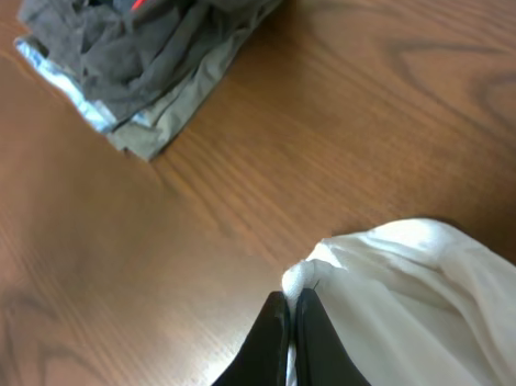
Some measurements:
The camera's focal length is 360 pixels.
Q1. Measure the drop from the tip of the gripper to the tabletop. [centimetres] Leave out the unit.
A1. 22.1

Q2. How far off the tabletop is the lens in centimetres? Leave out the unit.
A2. 31.7

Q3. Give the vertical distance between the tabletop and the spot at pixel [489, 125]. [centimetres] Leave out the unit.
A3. 0.0

